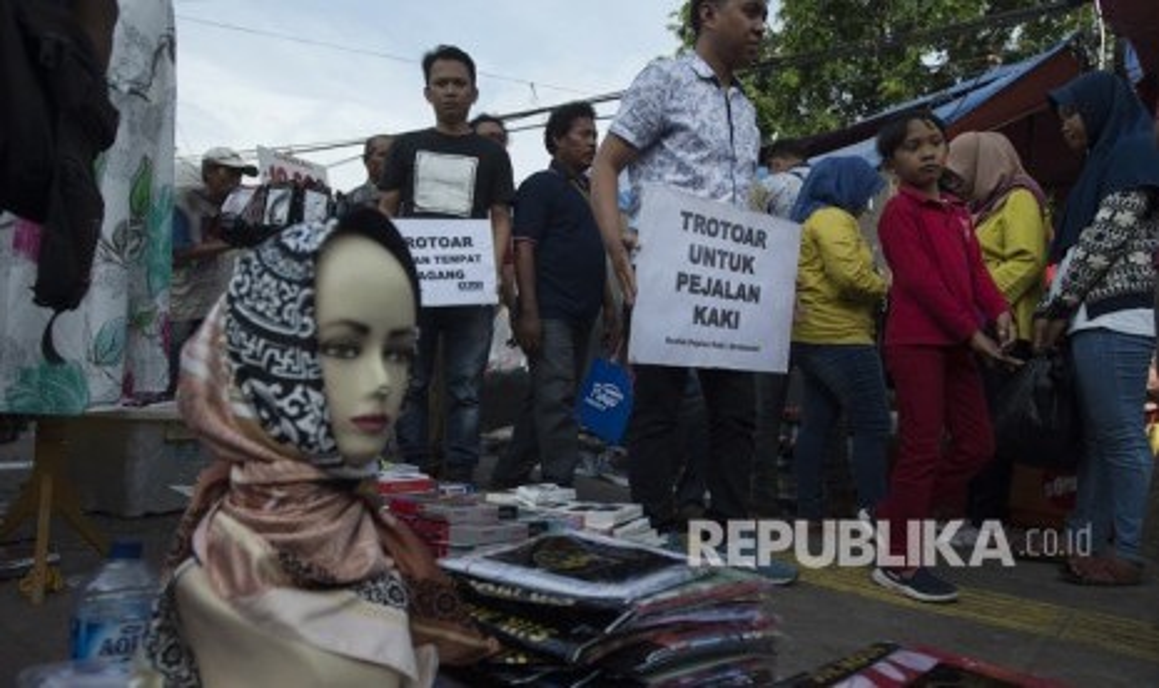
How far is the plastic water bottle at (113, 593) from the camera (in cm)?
186.3
